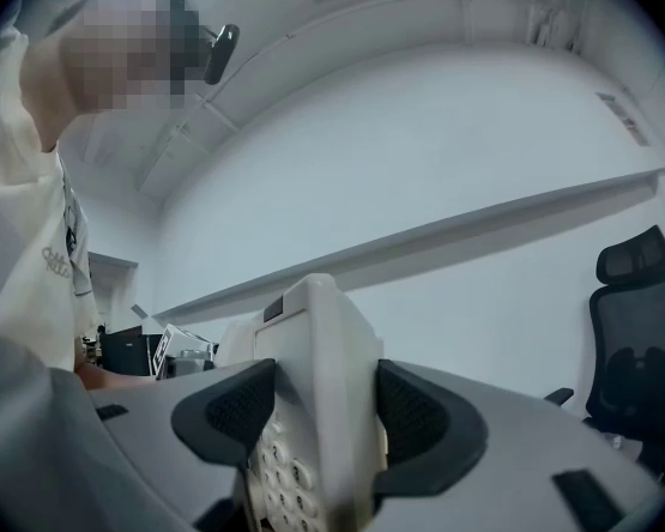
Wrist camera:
Point [169, 242] appears at a camera distance of 1.759 m.
Measured from the camera, the farther of point [314, 403] and point [255, 203] is point [255, 203].
When point [439, 352] and point [213, 236] are compared by distance to the camera, the closer is point [439, 352].
The scene depth at point [259, 139] is 1.352 m.
From the viewpoint of this photo, point [434, 291] is 0.753 m away.
The Euclidean distance from point [439, 352] to point [169, 242] measures 2.772 m.
Measured point to point, point [255, 203] and point [434, 291] are 1.174 m apart.
